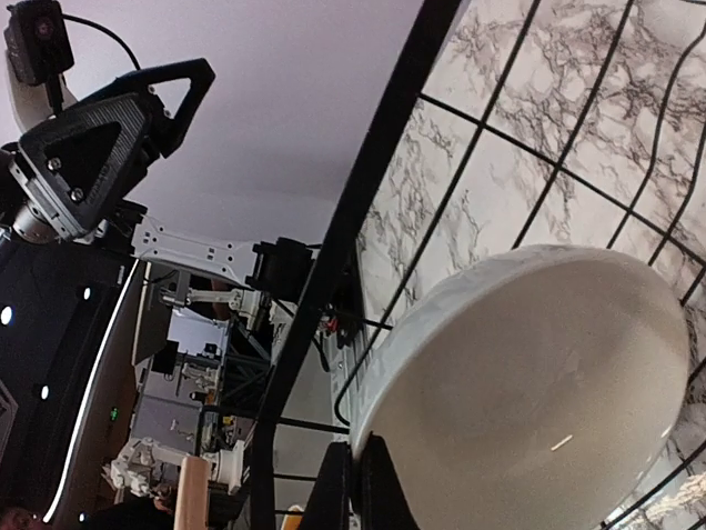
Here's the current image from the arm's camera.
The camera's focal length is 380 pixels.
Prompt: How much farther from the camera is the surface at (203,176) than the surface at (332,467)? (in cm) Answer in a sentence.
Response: Compared with the surface at (332,467), the surface at (203,176) is farther from the lens by 58.4 cm.

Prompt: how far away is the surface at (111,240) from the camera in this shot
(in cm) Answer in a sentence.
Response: The camera depth at the surface at (111,240) is 48.9 cm.

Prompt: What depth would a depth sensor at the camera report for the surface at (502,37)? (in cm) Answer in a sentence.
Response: From the look of it, the surface at (502,37) is 34.4 cm from the camera.

